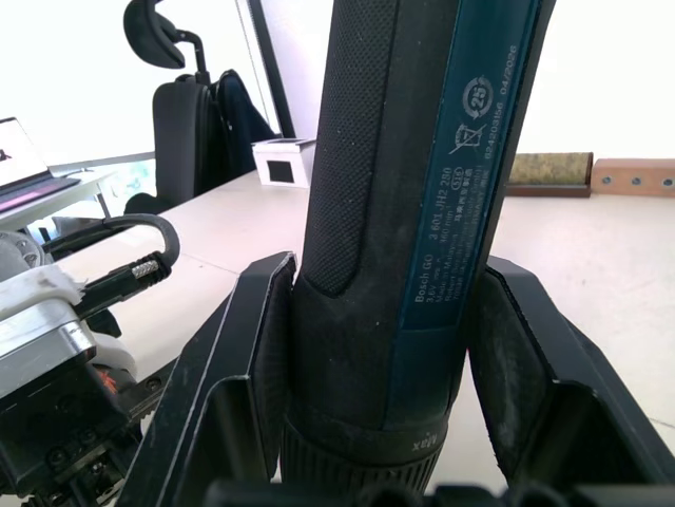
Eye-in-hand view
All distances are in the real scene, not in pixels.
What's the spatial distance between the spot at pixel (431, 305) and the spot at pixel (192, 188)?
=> I'd say 86.7 cm.
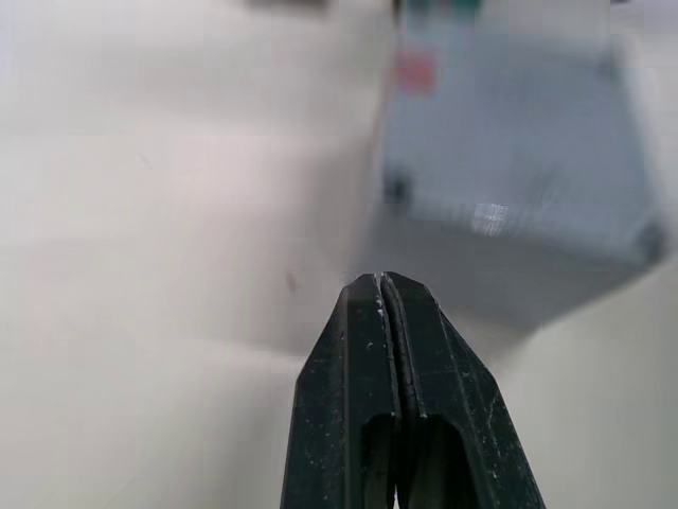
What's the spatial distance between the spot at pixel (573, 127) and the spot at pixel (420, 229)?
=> I'd say 5.2 cm.
